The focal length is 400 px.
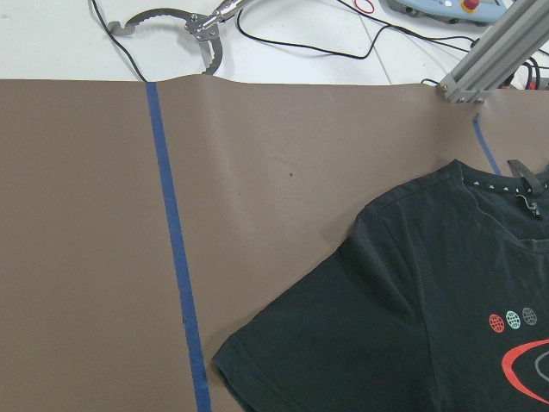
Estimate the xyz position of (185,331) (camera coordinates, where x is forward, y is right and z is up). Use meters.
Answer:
(0.305, -0.067, -0.095)

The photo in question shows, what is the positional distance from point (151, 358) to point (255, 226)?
5.42 inches

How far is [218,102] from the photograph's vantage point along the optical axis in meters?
0.410

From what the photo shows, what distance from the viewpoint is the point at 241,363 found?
30.4 centimetres

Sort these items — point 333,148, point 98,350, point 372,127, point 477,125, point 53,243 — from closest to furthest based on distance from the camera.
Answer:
point 98,350 < point 53,243 < point 333,148 < point 372,127 < point 477,125

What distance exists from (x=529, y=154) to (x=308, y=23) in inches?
15.80

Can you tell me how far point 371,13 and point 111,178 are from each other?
62.3 centimetres

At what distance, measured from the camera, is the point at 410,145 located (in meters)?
0.470

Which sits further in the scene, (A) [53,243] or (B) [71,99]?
(B) [71,99]

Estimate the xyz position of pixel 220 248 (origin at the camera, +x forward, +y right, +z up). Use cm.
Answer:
(34.2, -4.6, -3.6)

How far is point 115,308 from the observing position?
0.297m

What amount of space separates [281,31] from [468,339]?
52.6cm

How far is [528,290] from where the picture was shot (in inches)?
16.36

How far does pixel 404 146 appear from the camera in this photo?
1.531ft

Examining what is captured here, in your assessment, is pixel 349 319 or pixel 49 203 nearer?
pixel 49 203

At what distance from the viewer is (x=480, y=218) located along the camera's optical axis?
44.2 centimetres

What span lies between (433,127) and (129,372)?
42.7 cm

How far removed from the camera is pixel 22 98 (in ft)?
1.141

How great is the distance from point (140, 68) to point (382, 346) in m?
0.450

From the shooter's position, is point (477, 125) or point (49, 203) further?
point (477, 125)

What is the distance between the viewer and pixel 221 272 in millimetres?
333

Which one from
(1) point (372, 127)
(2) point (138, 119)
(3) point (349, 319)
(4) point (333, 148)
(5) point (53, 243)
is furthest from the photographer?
(1) point (372, 127)

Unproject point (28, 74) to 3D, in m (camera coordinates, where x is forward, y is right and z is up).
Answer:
(0.482, -0.296, 0.158)
